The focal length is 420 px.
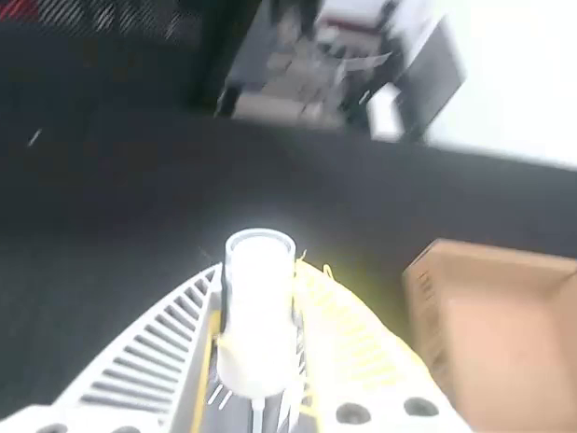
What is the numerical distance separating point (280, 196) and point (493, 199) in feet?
0.875

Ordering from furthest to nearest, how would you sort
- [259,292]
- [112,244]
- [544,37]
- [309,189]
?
[544,37], [309,189], [112,244], [259,292]

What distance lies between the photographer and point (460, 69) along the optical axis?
141.0 centimetres

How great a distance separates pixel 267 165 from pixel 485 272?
0.833 ft

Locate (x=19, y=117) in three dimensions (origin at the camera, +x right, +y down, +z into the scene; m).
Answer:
(-0.278, -0.103, 0.434)

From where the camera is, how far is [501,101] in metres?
1.181

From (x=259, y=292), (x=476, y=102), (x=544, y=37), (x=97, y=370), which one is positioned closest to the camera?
(x=97, y=370)

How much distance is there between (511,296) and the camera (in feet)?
1.512

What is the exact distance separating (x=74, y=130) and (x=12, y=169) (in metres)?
0.072

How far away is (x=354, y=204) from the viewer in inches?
18.52

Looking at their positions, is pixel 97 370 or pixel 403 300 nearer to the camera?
pixel 97 370

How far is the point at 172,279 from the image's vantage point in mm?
376

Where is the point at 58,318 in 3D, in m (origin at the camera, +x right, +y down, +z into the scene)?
(-0.183, 0.081, 0.337)

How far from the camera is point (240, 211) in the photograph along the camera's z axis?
0.431 m

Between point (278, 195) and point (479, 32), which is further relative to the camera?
point (479, 32)

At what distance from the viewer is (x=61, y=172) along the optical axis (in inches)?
16.12

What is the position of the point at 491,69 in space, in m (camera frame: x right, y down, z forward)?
(0.595, -0.430, 1.254)

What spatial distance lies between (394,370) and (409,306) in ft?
1.155

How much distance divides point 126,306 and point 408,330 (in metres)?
0.256

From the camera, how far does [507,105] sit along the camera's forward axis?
1.154 metres

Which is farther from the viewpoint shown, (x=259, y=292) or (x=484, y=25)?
(x=484, y=25)

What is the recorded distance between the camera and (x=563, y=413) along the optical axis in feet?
1.340

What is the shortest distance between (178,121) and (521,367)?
1.437 feet
